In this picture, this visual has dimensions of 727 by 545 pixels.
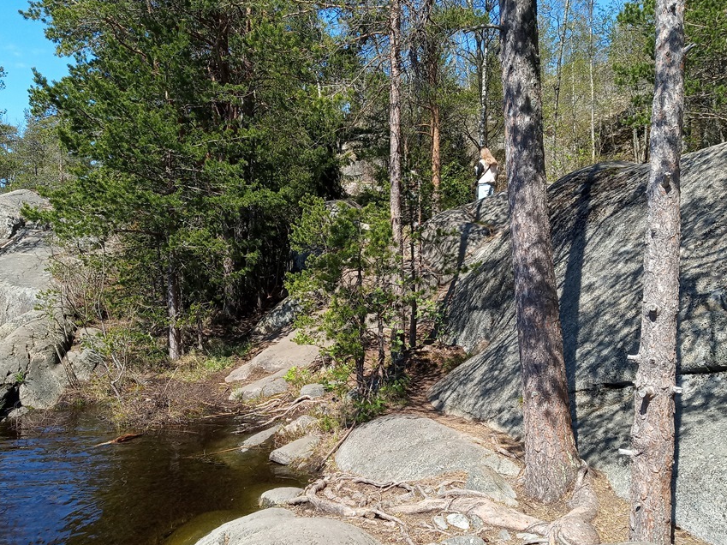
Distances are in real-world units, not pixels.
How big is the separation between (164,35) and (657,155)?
13.3 metres

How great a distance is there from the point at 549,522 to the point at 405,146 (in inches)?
338

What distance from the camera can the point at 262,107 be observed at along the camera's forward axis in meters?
15.7

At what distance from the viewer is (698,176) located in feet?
22.0

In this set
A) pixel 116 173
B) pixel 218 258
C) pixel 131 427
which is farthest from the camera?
pixel 218 258

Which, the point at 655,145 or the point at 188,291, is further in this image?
the point at 188,291

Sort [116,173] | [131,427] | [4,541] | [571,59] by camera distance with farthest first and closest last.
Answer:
1. [571,59]
2. [116,173]
3. [131,427]
4. [4,541]

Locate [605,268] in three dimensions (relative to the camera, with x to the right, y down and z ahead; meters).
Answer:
(3.61, -0.06, 7.01)

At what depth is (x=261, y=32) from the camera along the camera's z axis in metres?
12.0

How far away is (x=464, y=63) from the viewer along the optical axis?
685 cm

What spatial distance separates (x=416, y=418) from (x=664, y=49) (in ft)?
17.6

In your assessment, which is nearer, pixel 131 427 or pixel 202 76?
pixel 131 427

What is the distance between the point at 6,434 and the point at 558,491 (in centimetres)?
1128

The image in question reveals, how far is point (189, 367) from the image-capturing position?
1396 cm

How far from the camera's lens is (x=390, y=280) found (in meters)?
8.26

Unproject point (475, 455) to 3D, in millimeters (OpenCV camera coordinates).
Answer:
(1343, 2188, 5647)

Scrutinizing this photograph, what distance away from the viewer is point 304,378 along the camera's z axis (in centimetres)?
1067

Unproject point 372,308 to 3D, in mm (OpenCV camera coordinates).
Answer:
(148, 622, 8069)

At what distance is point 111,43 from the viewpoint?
12.4m

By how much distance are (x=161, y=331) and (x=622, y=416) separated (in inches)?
542

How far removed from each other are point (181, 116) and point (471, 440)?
12.1 metres

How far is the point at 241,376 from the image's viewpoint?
13.0 metres

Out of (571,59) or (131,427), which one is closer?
(131,427)
